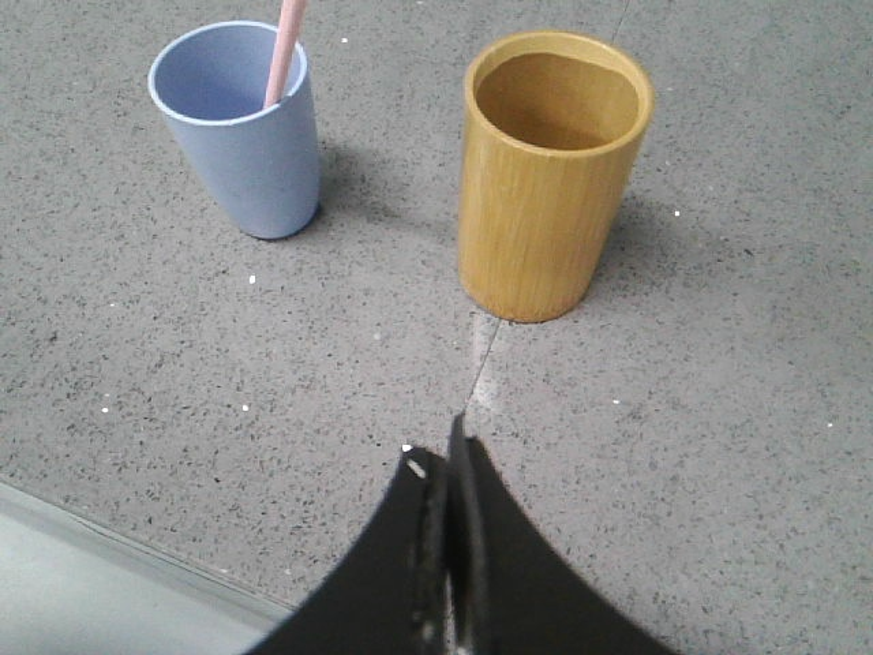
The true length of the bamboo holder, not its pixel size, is 14.7 centimetres.
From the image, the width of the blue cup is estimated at 7.2 centimetres.
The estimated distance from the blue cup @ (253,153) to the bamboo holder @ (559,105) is 15.6 centimetres.
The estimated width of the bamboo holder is 7.4 centimetres.
